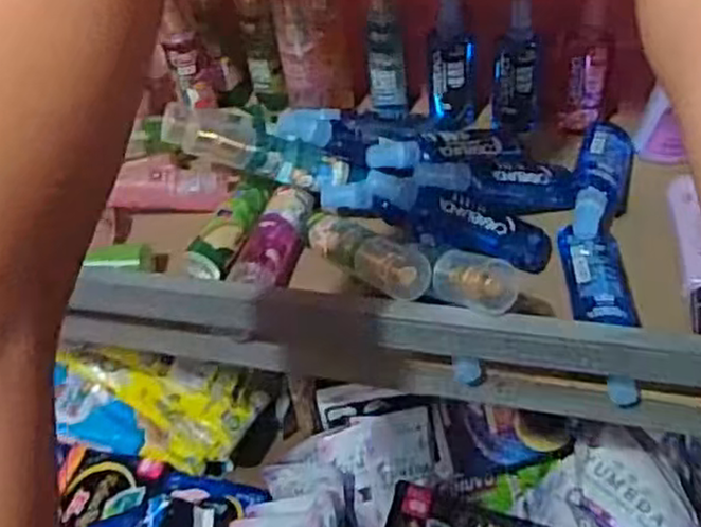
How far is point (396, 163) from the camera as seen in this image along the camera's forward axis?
2.073ft

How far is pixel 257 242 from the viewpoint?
626mm

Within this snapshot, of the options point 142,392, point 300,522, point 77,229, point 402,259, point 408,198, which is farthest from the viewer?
point 142,392

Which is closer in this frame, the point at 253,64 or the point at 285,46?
the point at 285,46

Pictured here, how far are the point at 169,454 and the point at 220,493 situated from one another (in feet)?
0.248

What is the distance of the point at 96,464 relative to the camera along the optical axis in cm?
96.6

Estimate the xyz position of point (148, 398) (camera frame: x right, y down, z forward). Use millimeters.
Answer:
(-229, 145, 924)

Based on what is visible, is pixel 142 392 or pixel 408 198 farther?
pixel 142 392

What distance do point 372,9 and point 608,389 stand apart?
0.362 m

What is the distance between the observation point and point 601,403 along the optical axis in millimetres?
542

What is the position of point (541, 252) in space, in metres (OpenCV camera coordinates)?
(0.151, -0.012, 0.613)

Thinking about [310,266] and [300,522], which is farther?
[300,522]

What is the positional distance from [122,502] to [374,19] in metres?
0.609

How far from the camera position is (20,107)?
0.234 m

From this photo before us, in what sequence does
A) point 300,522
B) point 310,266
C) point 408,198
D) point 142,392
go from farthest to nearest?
point 142,392 → point 300,522 → point 310,266 → point 408,198

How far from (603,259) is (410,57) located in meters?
0.264

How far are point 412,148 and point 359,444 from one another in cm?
38.8

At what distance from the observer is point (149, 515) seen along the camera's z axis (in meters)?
0.827

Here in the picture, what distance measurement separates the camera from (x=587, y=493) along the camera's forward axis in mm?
815

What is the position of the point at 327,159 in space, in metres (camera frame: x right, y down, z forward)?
(-0.019, -0.090, 0.642)

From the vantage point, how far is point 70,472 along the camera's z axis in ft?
3.142

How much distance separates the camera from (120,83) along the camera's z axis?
254 mm

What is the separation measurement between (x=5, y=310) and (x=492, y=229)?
16.51 inches
